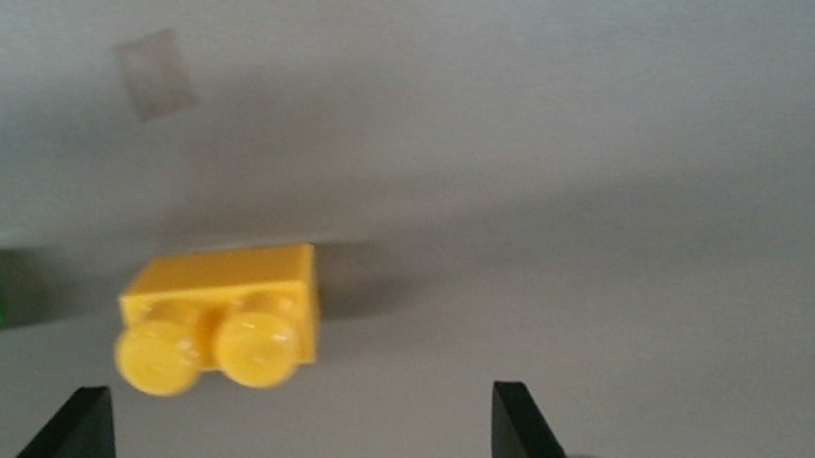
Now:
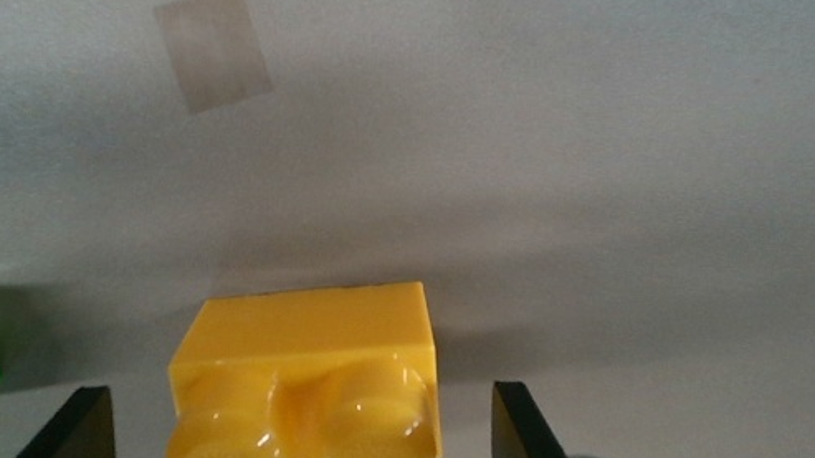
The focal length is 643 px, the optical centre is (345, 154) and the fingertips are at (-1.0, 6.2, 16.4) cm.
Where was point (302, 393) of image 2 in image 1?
[214, 316]
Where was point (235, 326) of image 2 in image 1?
[170, 273]
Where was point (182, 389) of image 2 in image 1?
[129, 313]
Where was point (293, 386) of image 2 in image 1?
[208, 311]
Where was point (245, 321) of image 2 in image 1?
[178, 270]
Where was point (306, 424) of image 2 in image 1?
[217, 337]
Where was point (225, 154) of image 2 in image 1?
[166, 151]
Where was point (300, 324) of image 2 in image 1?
[216, 272]
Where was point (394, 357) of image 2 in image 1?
[274, 289]
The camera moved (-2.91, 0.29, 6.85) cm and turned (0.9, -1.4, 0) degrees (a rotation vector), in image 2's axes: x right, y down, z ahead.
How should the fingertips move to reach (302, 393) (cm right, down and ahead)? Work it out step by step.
In image 1: (214, 316)
Lens distortion: small
Without the rotation = (214, 316) rotated by (-0.9, 1.4, 0) degrees = (230, 326)
Disparity in x = 230 − 302 = -72 px
Pixels from centre = 230 − 345 = -115 px
Depth = (focal length × move right − pixels from centre × move ahead) / disparity = (643 × (-2.91) − (-115) × 6.85) / (-72) = (-1871.13 − (-787.75)) / (-72) = -1083.38 / (-72) = 15.0 cm
Right of the camera = (x − centre x) × depth / focal length = (302 − 345) × 15.0 / 643 = -1.0 cm
Down from the camera = (y − centre y) × depth / focal length = (393 − 154) × 15.0 / 643 = 5.6 cm
Offset = (right, down, depth) − fingertips = (-1.0, 5.6, 15.0) − (-1.0, 6.2, 16.4) = (0.0, -0.6, -1.4) cm
Between the fingers? yes
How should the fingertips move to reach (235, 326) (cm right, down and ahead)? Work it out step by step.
In image 1: (170, 273)
Lens distortion: small
Without the rotation = (170, 273) rotated by (-0.9, 1.4, 0) degrees = (186, 283)
Disparity in x = 186 − 235 = -49 px
Pixels from centre = 186 − 345 = -159 px
Depth = (focal length × move right − pixels from centre × move ahead) / disparity = (643 × (-2.91) − (-159) × 6.85) / (-49) = (-1871.13 − (-1089.15)) / (-49) = -781.98 / (-49) = 16.0 cm
Right of the camera = (x − centre x) × depth / focal length = (235 − 345) × 16.0 / 643 = -2.7 cm
Down from the camera = (y − centre y) × depth / focal length = (326 − 154) × 16.0 / 643 = 4.3 cm
Offset = (right, down, depth) − fingertips = (-2.7, 4.3, 16.0) − (-1.0, 6.2, 16.4) = (-1.7, -1.9, -0.4) cm
Between the fingers? no
